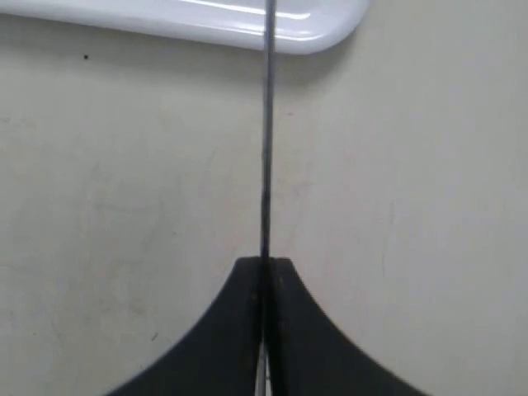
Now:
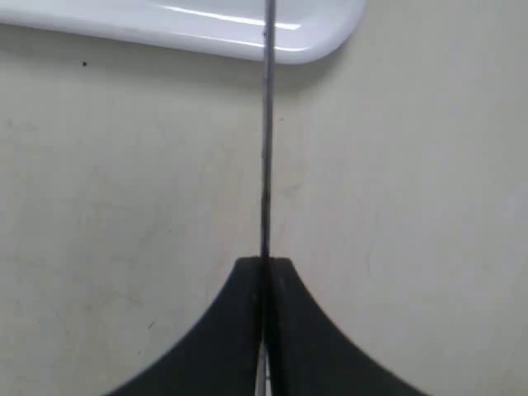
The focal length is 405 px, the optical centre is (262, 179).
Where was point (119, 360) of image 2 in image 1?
[117, 374]
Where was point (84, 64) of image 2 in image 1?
[84, 57]
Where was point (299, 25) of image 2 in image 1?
[308, 15]
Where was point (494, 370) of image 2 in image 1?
[518, 383]
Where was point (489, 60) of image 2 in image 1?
[503, 52]
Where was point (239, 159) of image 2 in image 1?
[245, 156]
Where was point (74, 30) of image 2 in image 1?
[75, 19]
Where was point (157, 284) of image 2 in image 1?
[159, 290]
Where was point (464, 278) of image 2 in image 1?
[483, 282]
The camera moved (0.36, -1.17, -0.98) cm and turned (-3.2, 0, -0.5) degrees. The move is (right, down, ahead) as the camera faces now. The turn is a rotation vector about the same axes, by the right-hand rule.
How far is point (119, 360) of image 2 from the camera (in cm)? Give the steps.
Match in image 1: (117, 374)
Lens distortion: small
Without the rotation = (117, 374) rotated by (3.2, 0, 0.5) degrees = (119, 346)
Disparity in y = 346 - 360 = -14 px
Pixels from centre = 346 - 179 = 167 px
Depth = (focal length · move down - pixels from centre · move ahead) / disparity = (405 · (-1.17) - 167 · (-0.98)) / (-14) = (-473.85 - (-163.66)) / (-14) = -310.19 / (-14) = 22.2 cm
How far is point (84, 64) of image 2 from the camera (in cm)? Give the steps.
Match in image 1: (84, 57)
Lens distortion: small
Without the rotation = (84, 57) rotated by (3.2, 0, 0.5) degrees = (82, 30)
Disparity in y = 30 - 64 = -34 px
Pixels from centre = 30 - 179 = -149 px
Depth = (focal length · move down - pixels from centre · move ahead) / disparity = (405 · (-1.17) - (-149) · (-0.98)) / (-34) = (-473.85 - 146.02) / (-34) = -619.87 / (-34) = 18.2 cm
